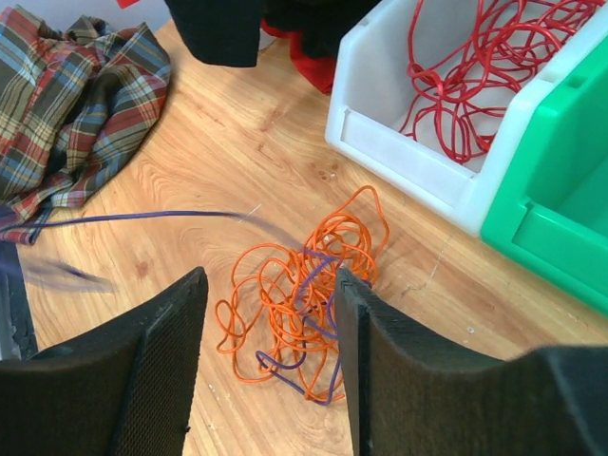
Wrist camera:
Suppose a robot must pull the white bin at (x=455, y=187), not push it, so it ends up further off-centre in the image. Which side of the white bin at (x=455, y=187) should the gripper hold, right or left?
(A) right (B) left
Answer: (A)
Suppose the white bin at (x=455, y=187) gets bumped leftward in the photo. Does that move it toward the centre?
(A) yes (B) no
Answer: (A)
